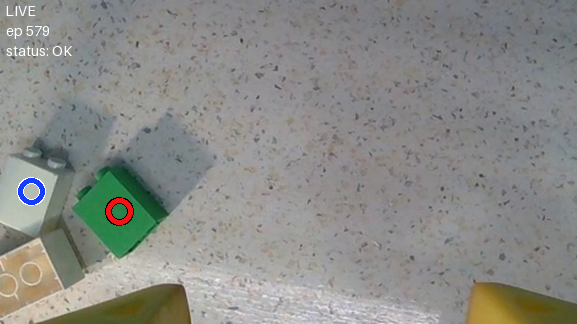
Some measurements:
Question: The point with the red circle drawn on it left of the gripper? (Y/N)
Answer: Y

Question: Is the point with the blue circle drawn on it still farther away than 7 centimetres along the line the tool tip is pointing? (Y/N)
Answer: Y

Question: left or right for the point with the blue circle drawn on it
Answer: Left

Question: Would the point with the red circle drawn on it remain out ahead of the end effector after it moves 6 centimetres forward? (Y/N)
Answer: Y

